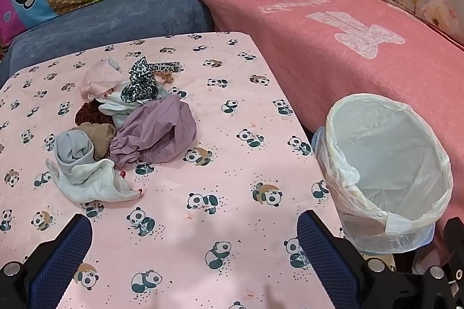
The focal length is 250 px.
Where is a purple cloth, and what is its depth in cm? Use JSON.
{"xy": [158, 131], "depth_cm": 27.9}
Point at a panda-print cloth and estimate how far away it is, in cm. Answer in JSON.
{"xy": [194, 285], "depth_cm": 21.6}
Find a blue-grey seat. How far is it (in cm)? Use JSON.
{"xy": [145, 13], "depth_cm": 74.7}
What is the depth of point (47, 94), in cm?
45.9
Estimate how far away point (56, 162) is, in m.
0.332
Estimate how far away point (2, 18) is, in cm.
67.3
